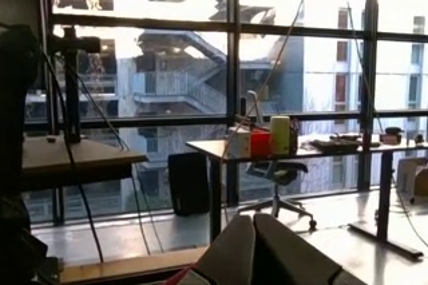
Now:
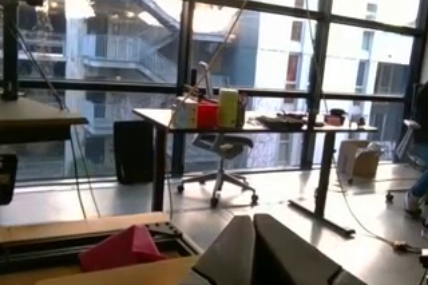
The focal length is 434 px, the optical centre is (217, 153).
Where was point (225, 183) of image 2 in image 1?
[281, 210]
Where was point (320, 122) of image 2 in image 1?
[376, 142]
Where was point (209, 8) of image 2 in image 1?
[252, 37]
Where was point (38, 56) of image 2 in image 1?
[94, 98]
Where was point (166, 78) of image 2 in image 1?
[215, 108]
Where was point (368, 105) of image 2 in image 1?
[424, 120]
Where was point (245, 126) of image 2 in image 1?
[299, 151]
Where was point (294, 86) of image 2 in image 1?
[344, 106]
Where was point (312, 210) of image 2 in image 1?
[374, 233]
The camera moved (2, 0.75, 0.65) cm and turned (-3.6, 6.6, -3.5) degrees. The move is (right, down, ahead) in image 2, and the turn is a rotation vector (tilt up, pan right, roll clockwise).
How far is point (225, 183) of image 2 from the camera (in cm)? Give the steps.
Match in image 1: (281, 210)
Lens distortion: small
Corrected for the turn = (281, 210) rotated by (3.6, -6.6, 3.5) degrees = (228, 184)
Parallax in x = 228 − 225 = 3 px, too small to triangulate
Estimated depth ≈ 388.3 cm
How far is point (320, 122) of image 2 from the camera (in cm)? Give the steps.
Match in image 1: (376, 142)
Lens distortion: small
Corrected for the turn = (376, 142) rotated by (3.6, -6.6, 3.5) degrees = (323, 123)
Parallax in x = 323 − 320 = 3 px, too small to triangulate
Estimated depth ≈ 299.4 cm
